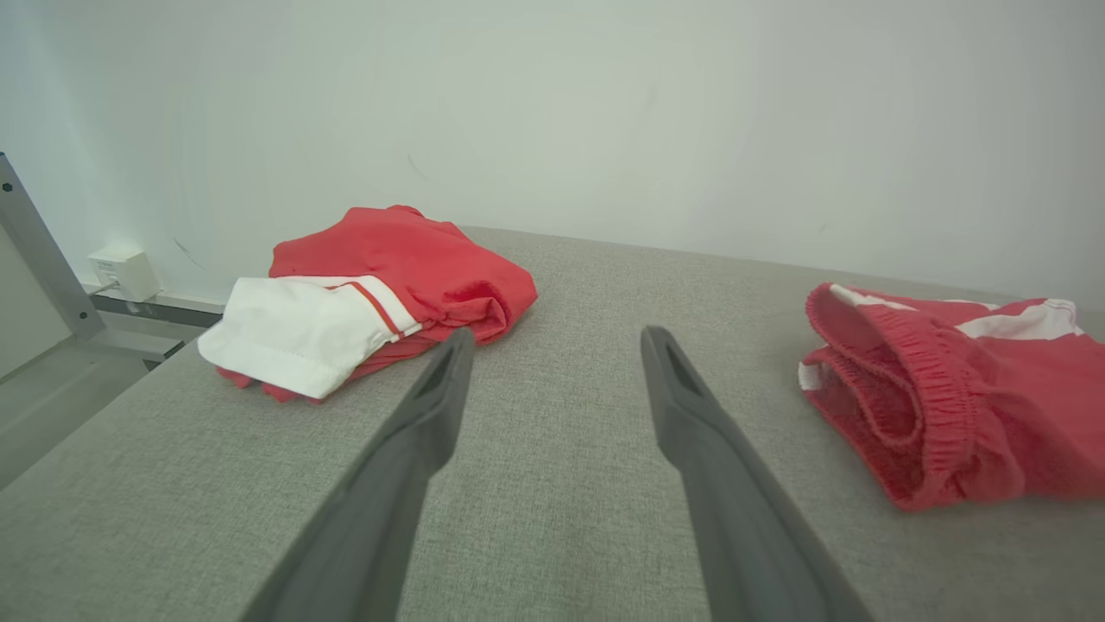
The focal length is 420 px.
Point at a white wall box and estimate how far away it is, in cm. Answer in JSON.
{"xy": [125, 269], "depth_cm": 73.5}
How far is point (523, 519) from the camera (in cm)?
18.7
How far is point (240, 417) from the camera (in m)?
0.23
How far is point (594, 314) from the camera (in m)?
0.31
